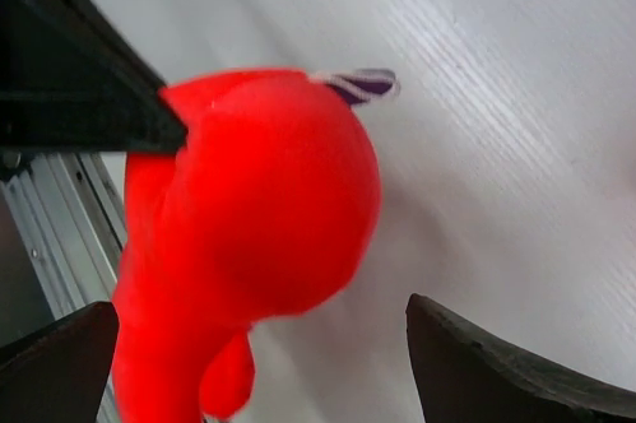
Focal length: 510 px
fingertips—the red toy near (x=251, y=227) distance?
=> The gap from the gripper tips to the red toy is around 4.4 centimeters.
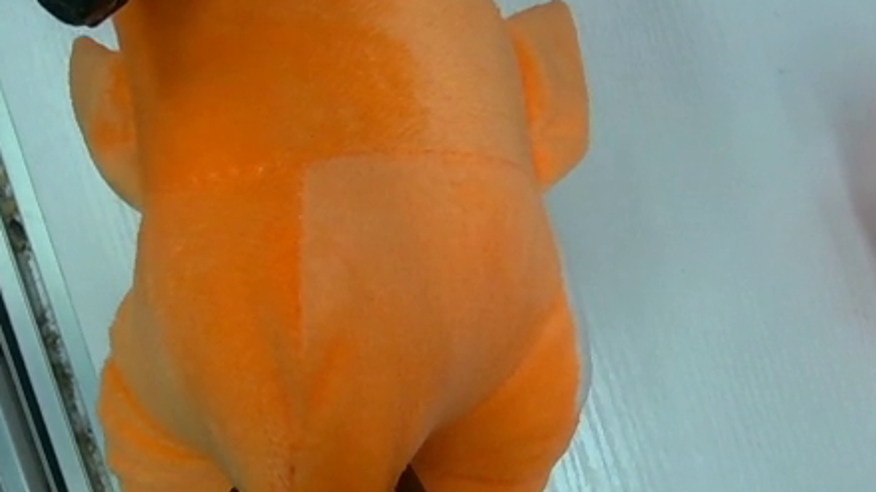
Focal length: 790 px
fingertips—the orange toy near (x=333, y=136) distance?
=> The gap from the gripper tips to the orange toy near (x=333, y=136) is around 6.1 centimeters.
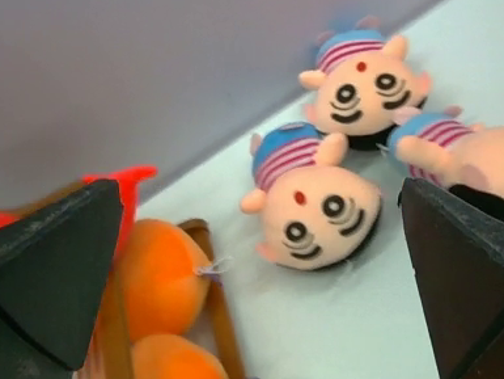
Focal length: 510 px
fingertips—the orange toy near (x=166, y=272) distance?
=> The gap from the gripper tips to the orange toy near (x=166, y=272) is around 35.8 centimeters.
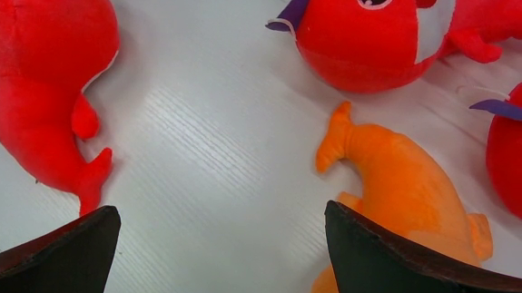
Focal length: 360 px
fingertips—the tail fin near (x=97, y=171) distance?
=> The gap from the gripper tips to the tail fin near (x=97, y=171) is around 21.3 centimeters.
